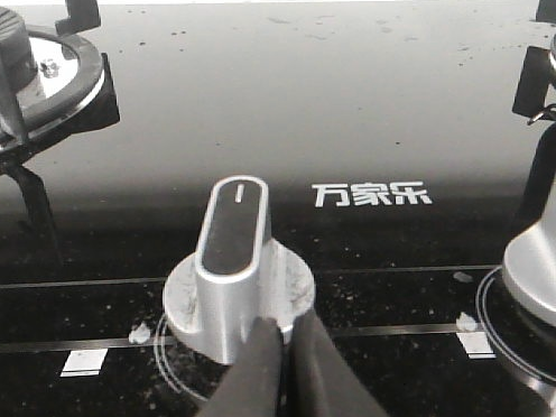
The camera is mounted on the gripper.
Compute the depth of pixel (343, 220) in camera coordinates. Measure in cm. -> Approx. 21.6 centimetres
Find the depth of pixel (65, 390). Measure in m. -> Approx. 0.154 metres
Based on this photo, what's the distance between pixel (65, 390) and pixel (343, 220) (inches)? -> Approx. 4.5 inches
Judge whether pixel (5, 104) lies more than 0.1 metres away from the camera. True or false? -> True
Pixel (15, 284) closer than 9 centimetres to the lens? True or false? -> False
